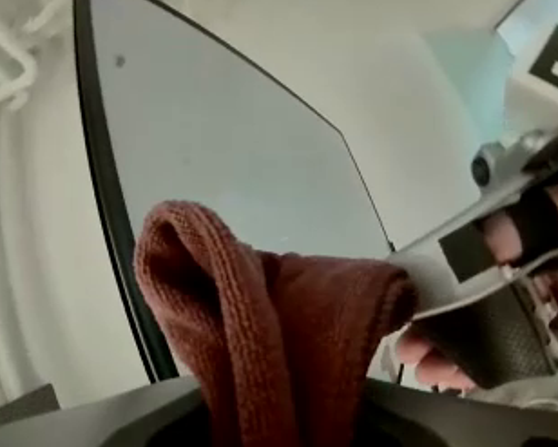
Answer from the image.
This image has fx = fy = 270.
How far is the spot at pixel (x=417, y=156) away from the spot at pixel (x=102, y=158), in mm? A rough figure will do. Answer in JSON. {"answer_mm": 1731}
which of the spot at pixel (x=183, y=265) and the spot at pixel (x=102, y=158) does the camera see from farther away
Answer in JSON. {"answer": "spot at pixel (x=102, y=158)"}
Compute the depth of the spot at pixel (x=307, y=51) in camera coordinates. I need it in mm. A rough figure will do. Answer in JSON. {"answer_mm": 1702}
In three-dimensional space, how far apart are the spot at pixel (x=55, y=241) and the spot at pixel (x=229, y=180), in mm? A rough figure will do. Answer in JSON. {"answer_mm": 1625}
How much distance separates the camera from the spot at pixel (x=55, y=241), in mm? A rough figure will do. Answer in JSON. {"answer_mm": 1346}
